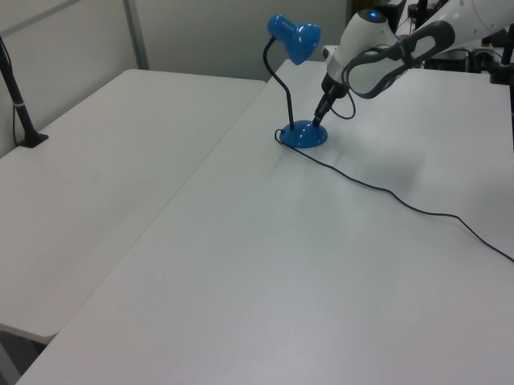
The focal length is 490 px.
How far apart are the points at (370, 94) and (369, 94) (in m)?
0.004
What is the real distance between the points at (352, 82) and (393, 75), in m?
0.096
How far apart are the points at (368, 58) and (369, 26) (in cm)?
9.3
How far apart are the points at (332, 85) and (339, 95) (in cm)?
3.5
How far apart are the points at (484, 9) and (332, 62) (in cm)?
39.3
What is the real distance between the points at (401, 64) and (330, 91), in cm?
27.1
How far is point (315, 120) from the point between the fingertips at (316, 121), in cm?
1.9
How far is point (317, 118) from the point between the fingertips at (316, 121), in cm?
2.8
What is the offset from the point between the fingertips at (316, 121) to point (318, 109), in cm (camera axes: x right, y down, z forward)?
-0.9, -1.7, -10.7
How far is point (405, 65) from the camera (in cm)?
104.0
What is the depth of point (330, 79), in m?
1.269
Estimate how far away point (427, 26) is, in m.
0.991
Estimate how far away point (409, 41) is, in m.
1.014
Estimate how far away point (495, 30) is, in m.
0.964
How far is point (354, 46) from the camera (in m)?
1.167
